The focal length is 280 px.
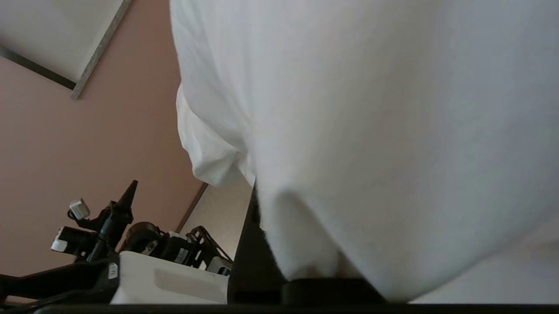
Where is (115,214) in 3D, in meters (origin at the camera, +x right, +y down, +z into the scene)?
(-0.420, 0.146, 0.710)

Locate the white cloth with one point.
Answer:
[371, 131]

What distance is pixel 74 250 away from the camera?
655 mm

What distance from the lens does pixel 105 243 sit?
0.69m

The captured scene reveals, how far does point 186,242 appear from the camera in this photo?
79.1cm

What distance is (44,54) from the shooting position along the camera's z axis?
4.519 ft

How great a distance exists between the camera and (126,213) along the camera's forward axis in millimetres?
725

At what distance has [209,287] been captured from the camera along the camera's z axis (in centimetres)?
51.6

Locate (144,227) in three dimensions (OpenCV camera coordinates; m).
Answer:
(-0.366, 0.190, 0.750)

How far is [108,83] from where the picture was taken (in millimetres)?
1518

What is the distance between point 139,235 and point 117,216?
0.07 metres

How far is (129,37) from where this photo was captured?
1.49 meters
